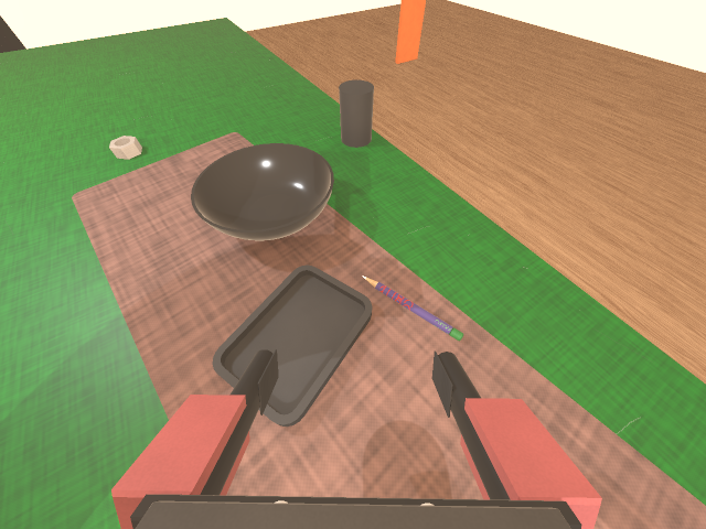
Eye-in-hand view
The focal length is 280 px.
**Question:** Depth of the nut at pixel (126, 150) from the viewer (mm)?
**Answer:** 394 mm

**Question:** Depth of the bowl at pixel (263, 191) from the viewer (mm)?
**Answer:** 348 mm

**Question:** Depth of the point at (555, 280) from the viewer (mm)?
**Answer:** 273 mm

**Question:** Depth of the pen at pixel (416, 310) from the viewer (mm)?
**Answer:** 246 mm

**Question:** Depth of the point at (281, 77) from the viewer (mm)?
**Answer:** 572 mm

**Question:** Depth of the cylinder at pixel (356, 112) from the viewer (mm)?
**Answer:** 375 mm

